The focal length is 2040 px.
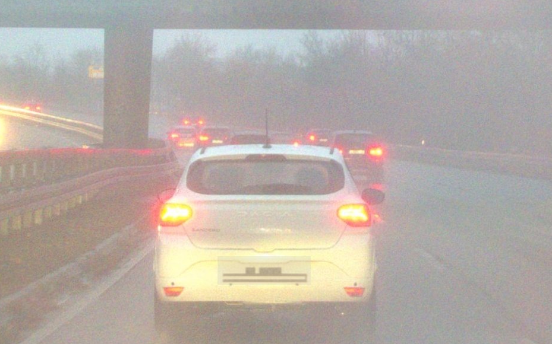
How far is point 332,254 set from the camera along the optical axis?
47.7ft

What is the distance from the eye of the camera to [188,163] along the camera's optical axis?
1452cm

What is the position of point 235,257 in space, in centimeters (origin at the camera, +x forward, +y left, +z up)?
(1453, 29, -60)

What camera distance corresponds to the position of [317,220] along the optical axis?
1456 cm

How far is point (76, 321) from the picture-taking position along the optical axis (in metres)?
14.5

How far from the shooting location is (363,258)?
1455 centimetres

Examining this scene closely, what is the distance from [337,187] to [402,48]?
110cm

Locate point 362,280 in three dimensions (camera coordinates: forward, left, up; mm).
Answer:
(14600, -619, -772)

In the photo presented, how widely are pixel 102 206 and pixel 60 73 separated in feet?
6.82

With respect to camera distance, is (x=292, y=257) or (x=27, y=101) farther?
(x=292, y=257)

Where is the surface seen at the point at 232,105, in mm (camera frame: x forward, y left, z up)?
(14585, 312, 470)

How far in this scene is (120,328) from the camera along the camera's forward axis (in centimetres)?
1452

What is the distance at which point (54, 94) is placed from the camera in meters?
12.7

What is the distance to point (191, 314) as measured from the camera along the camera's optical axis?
14532mm

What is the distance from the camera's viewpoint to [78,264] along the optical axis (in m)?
14.6

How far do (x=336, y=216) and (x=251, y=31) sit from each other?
1.46 metres

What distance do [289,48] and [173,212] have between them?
1434mm

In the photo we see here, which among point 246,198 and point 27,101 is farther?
point 246,198

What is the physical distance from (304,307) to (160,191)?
1322mm

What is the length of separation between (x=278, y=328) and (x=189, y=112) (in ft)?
5.47

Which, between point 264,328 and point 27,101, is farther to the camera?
point 264,328
